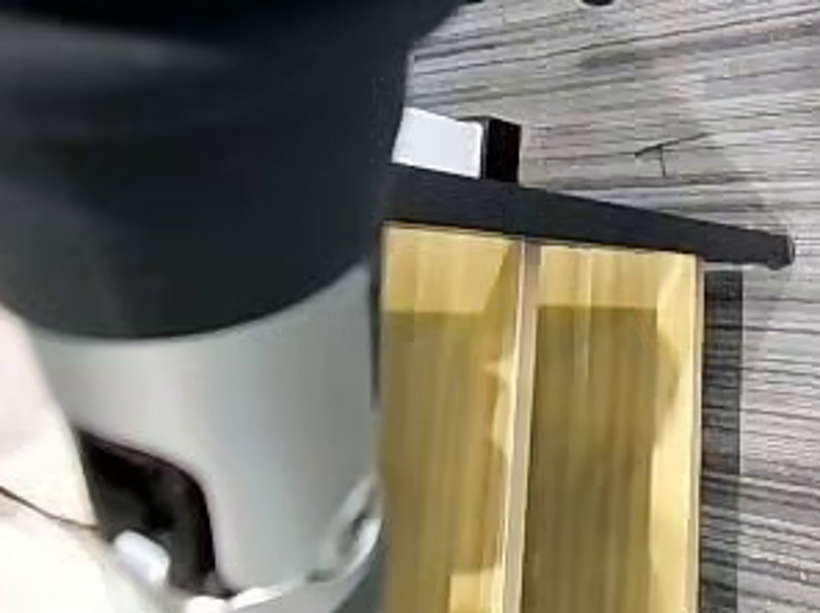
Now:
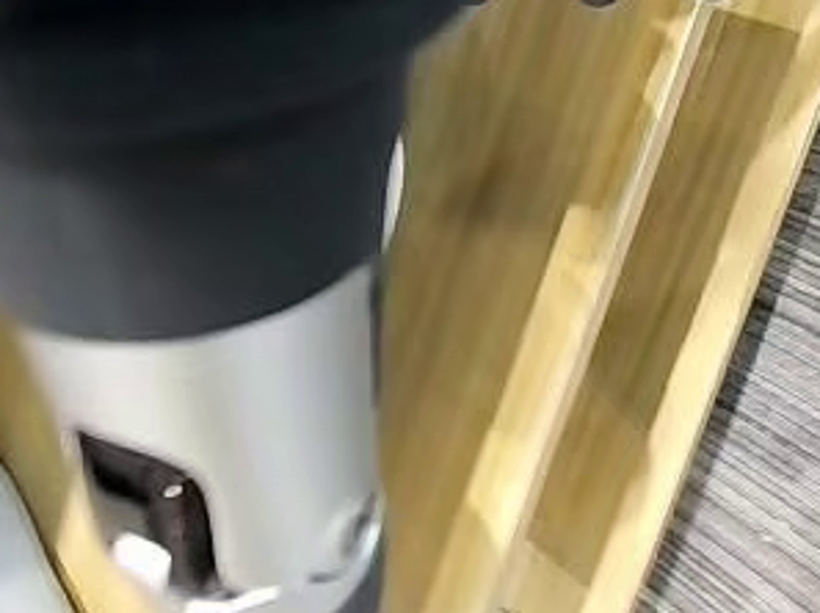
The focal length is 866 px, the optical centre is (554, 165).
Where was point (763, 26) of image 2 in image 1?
[624, 311]
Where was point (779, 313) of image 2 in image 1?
[744, 591]
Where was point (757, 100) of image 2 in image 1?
[640, 376]
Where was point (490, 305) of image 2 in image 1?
out of view
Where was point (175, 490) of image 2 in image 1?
on the gripper
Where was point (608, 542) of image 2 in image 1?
out of view
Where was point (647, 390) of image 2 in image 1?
out of view
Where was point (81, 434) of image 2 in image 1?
on the gripper
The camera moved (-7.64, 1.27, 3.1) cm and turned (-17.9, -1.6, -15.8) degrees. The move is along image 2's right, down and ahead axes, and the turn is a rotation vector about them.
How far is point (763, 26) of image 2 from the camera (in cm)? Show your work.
Match in image 1: (624, 311)
Lens distortion: small
Corrected for the turn = (624, 311) rotated by (17.9, 1.6, 15.8) degrees = (643, 59)
Disparity in x = 643 − 763 = -120 px
Pixels from centre = 643 − 554 = 89 px
Depth = (focal length × move right − pixels from centre × move ahead) ÷ disparity = (866 × (-7.64) − 89 × 3.1) ÷ (-120) = (-6616.24 − 275.9) ÷ (-120) = -6892.14 ÷ (-120) = 57.4 cm
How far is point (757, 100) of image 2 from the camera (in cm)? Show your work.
Match in image 1: (640, 376)
Lens distortion: small
Corrected for the turn = (640, 376) rotated by (17.9, 1.6, 15.8) degrees = (639, 123)
Disparity in x = 639 − 757 = -118 px
Pixels from centre = 639 − 554 = 85 px
Depth = (focal length × move right − pixels from centre × move ahead) ÷ disparity = (866 × (-7.64) − 85 × 3.1) ÷ (-118) = (-6616.24 − 263.5) ÷ (-118) = -6879.74 ÷ (-118) = 58.3 cm
